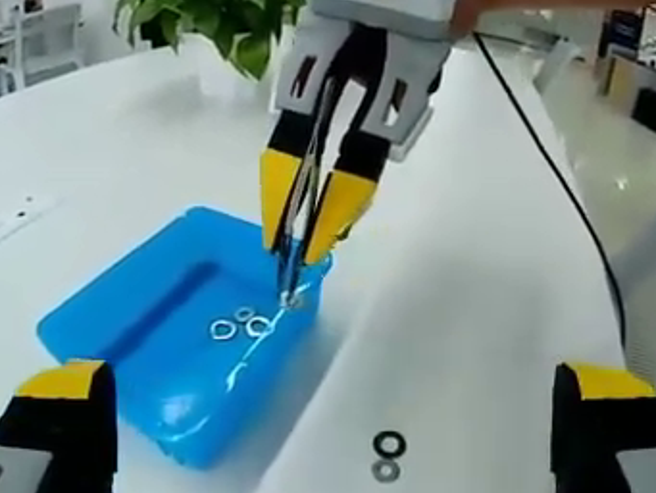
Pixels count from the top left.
For this image, determine the depth of the spot at pixel [495, 314]. Give it in mm. Answer: 310
What's the z-distance of the spot at pixel [231, 314] from the camera? Give it in mm. Answer: 292
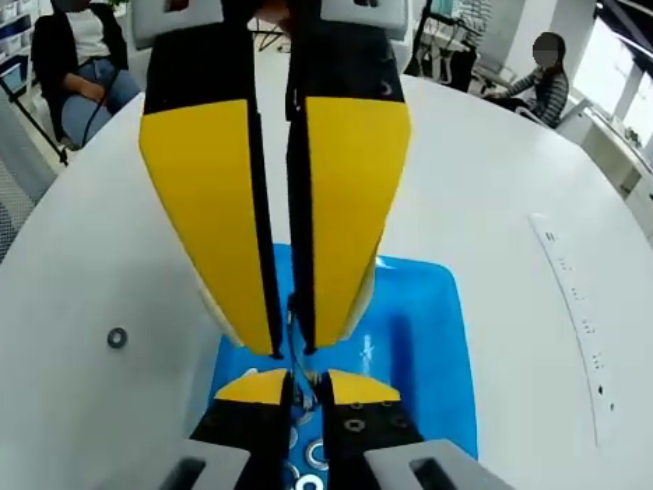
For this image, determine the depth of the spot at pixel [502, 142]. Give it in mm. Answer: 456
What's the z-distance of the spot at pixel [470, 149] from the camera? Give it in mm. Answer: 399
